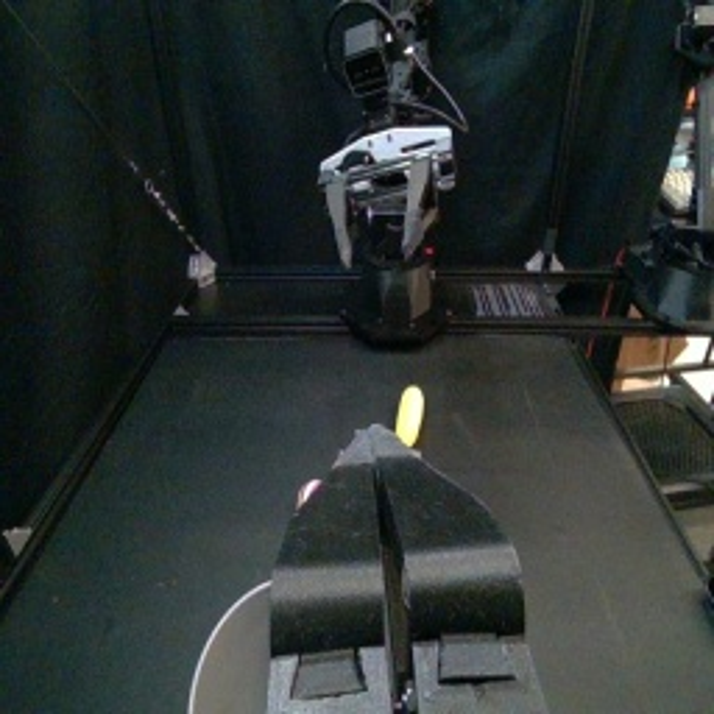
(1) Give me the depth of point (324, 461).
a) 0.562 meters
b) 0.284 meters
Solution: a
